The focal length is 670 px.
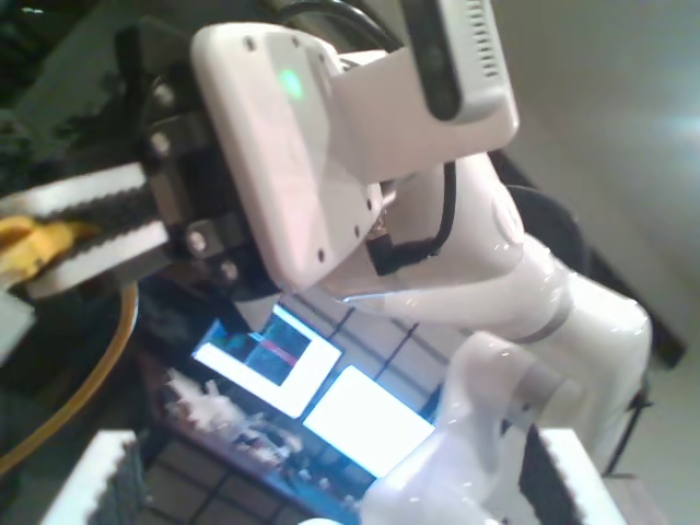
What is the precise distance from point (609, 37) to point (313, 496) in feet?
6.033

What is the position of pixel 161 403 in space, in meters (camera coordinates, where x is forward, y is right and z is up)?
(1.726, -0.489, -0.349)

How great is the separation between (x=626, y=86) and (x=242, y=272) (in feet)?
8.594

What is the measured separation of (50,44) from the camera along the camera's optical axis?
2.306 m

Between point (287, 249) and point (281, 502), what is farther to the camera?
point (281, 502)

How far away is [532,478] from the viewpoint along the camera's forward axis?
0.122 m

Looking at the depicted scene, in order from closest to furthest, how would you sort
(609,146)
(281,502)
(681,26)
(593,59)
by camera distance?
(281,502), (681,26), (593,59), (609,146)

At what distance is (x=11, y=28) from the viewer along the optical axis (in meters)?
2.245

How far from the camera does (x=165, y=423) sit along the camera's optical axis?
5.358 ft

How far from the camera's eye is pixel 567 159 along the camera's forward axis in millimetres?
2790

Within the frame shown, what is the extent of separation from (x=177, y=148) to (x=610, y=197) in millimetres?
2969

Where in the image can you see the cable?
(97,377)

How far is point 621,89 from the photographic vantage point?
2496 mm

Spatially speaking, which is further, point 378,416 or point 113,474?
point 378,416

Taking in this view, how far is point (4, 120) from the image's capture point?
2118mm

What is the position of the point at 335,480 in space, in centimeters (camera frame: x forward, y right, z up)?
(232.5, -5.6, -73.9)

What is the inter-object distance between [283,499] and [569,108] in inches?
70.95

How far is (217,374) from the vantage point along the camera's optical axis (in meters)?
2.083
